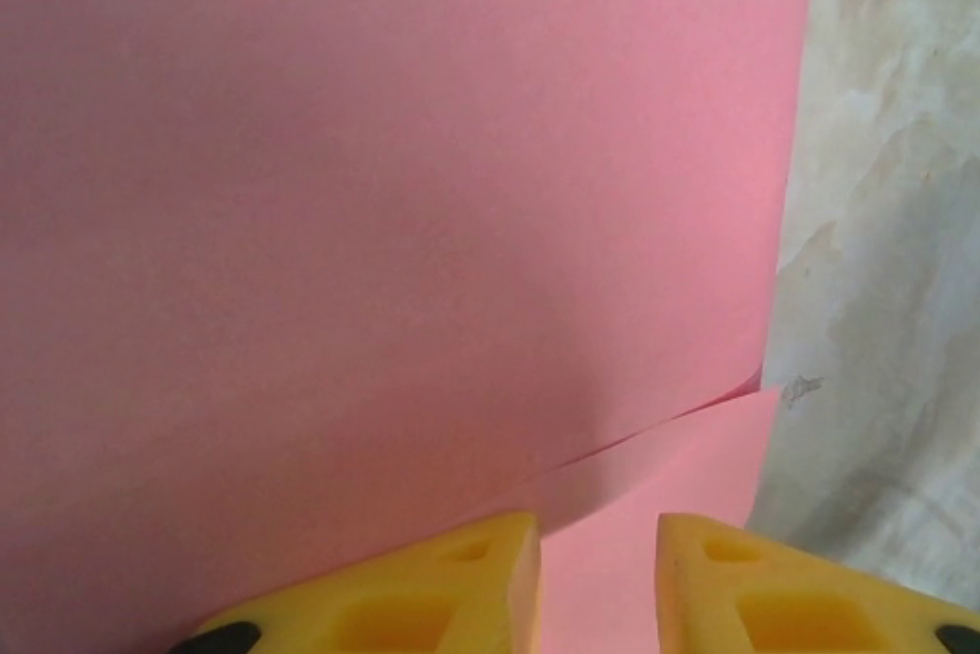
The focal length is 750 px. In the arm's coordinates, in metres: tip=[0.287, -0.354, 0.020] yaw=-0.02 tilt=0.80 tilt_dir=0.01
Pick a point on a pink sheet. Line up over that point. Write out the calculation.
Pink sheet: pixel (393, 109)
Going straight down, the gripper lands at: (570, 527)
Error right in the picture ≈ -0.018 m
Error up in the picture ≈ 0.057 m
Picture right, in the arm's axes = (cos(yaw), sin(yaw)) = (cos(-0.02), sin(-0.02)) = (1.000, -0.020)
Picture up, in the arm's axes = (-sin(yaw), cos(yaw)) = (0.020, 1.000)
Move = error right * picture right + error up * picture up = -0.018 * (1.000, -0.020) + 0.057 * (0.020, 1.000) = (-0.017, 0.057) m
Goal = tip + move = (0.287, -0.354) + (-0.017, 0.057) = (0.270, -0.297) m
Distance to move = sqrt((-0.017)^2 + 0.057^2) = 0.059 m
Lined up to begin with (within 0.02 m)? 0.059 >= 0.02, so no
